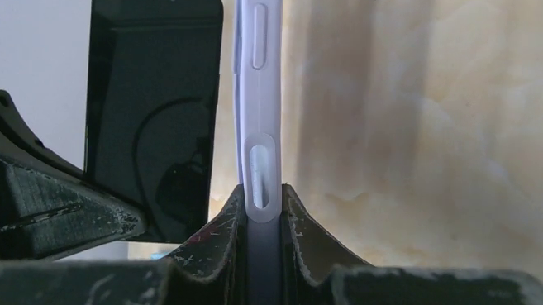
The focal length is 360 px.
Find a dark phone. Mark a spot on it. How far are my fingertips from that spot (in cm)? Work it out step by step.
Where the fingertips would meet: pixel (267, 191), depth: about 14.9 cm
Dark phone: pixel (156, 28), depth: about 18.4 cm
Ahead = object depth - fingertip depth = 18.4 - 14.9 = 3.5 cm
Right of the fingertips: about -5.8 cm
Down from the fingertips: about -7.9 cm
Straight-line distance = sqrt(ahead^2 + right^2 + down^2) = sqrt(3.5^2 + (-5.8)^2 + (-7.9)^2) = 10.4 cm
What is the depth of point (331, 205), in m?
0.169
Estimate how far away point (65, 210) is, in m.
0.186
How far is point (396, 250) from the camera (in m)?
0.138
